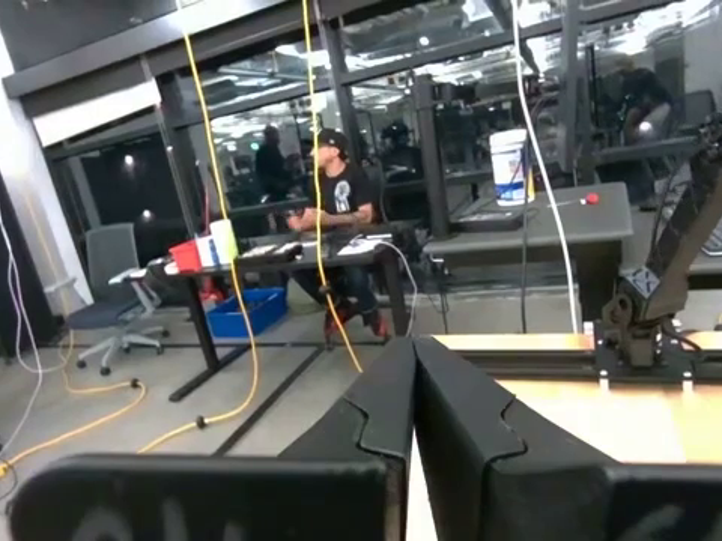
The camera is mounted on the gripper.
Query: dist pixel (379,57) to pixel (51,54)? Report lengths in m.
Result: 2.687 m
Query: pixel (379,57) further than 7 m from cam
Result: no
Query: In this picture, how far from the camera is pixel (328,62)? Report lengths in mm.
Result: 3528 mm
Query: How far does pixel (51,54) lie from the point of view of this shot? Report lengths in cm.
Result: 389.9 cm
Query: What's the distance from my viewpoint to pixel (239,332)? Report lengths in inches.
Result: 135.0 in
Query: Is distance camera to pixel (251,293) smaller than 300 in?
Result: yes
